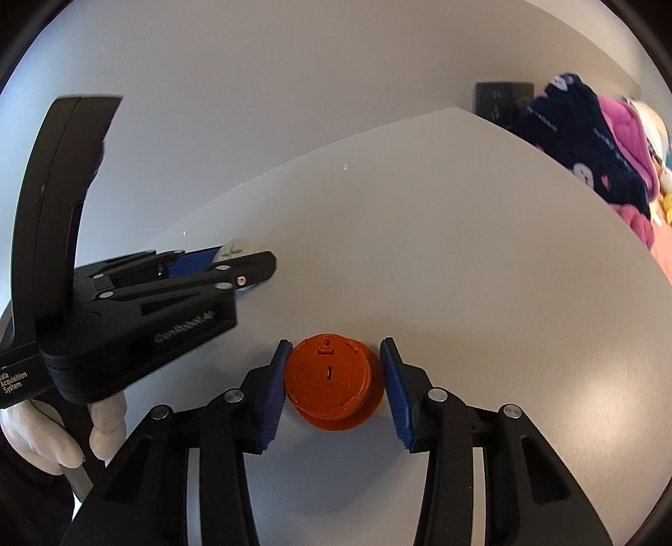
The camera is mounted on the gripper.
### Please tell me the depth of the orange disc seen at (331, 380) as seen from the camera. Report lengths in m.
approx. 0.094 meters

### Please tell me the depth of the point at (263, 149) as seen from the camera. Report lengths in m.
approx. 0.240 meters

### Please tell me the depth of the point at (336, 495) as seen from the camera. Report lengths in m.
approx. 0.101 meters

### Please tell me the depth of the point at (269, 318) as seen from the camera. Report lengths in m.
approx. 0.171 meters

### Please tell me the depth of the point at (366, 209) as seen from the camera. Report lengths in m.
approx. 0.207 meters

### Please tell me the depth of the point at (172, 111) as seen from the camera. Report lengths in m.
approx. 0.167 meters

### Are the camera and the point at (488, 404) separated by more than 0.048 meters?
yes

